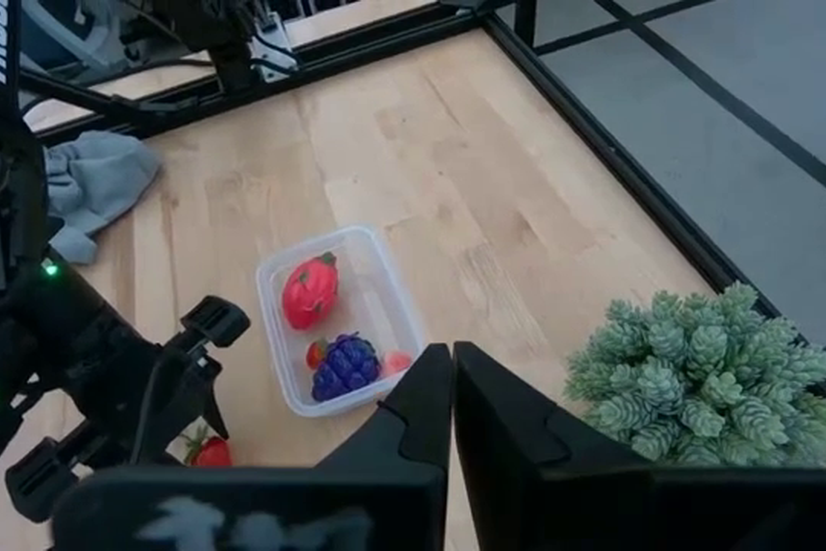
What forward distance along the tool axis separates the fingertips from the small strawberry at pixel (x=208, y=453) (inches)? Approximately 9.0 in.
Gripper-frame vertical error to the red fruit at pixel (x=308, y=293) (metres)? Move 0.116 m down.
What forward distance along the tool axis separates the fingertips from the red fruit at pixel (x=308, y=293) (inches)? Approximately 12.8 in.
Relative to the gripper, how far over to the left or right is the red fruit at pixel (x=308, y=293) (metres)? It's 0.094 m left.
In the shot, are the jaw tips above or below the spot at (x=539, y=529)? In the shot, the jaw tips are above the spot at (x=539, y=529).
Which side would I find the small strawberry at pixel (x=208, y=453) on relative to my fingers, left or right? Left, judging by the image.
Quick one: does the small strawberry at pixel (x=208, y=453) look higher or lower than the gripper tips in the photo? In the photo, the small strawberry at pixel (x=208, y=453) appears lower than the gripper tips.
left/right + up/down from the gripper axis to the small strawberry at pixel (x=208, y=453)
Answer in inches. You'd move 6.5 in left and 8.6 in down.
